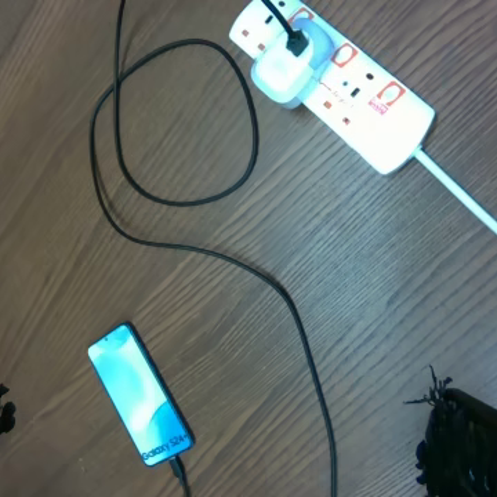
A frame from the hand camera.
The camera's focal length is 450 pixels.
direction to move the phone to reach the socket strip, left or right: right
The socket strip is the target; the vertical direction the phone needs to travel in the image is up.
